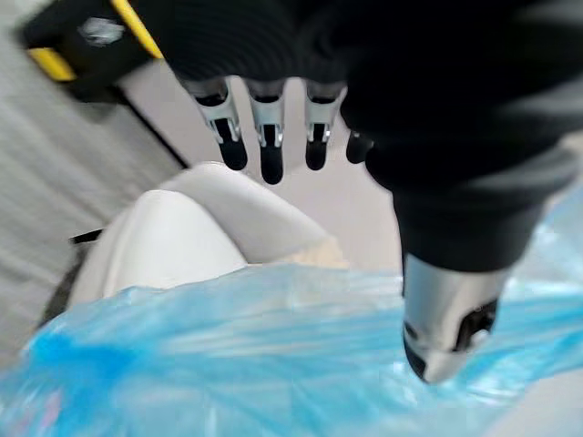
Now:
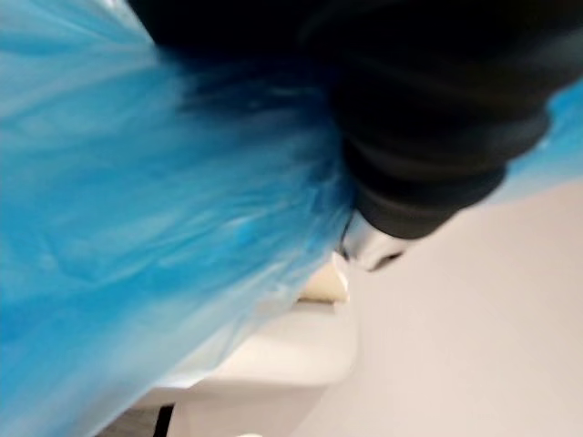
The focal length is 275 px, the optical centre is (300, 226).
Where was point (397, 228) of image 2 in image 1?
on the gripper
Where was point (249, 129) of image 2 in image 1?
out of view
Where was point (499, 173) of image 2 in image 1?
on the gripper
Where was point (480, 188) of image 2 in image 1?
on the gripper
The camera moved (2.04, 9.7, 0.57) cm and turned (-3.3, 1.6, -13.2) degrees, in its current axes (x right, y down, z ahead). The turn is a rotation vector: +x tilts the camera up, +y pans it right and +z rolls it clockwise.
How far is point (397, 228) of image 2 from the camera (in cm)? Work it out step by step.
Match in image 1: it moves with the camera, so can't triangulate
Depth ≈ 7.6 cm
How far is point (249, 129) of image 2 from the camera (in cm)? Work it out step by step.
Match in image 1: out of view, so can't triangulate
Depth ≈ 7.2 cm
